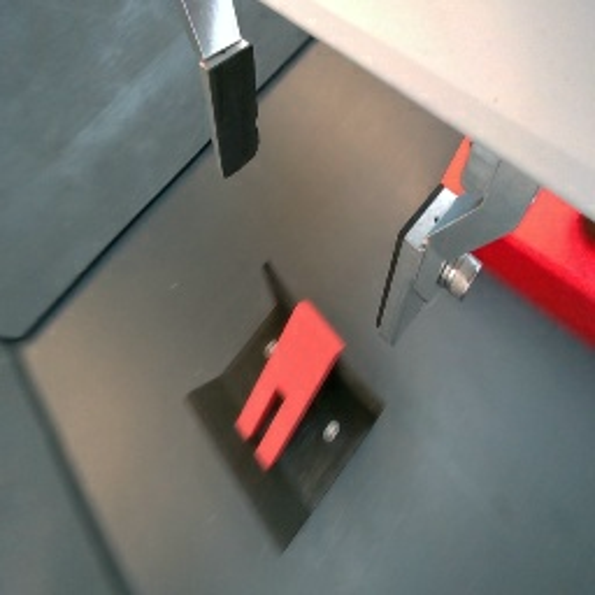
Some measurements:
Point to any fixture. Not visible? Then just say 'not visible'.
319,456
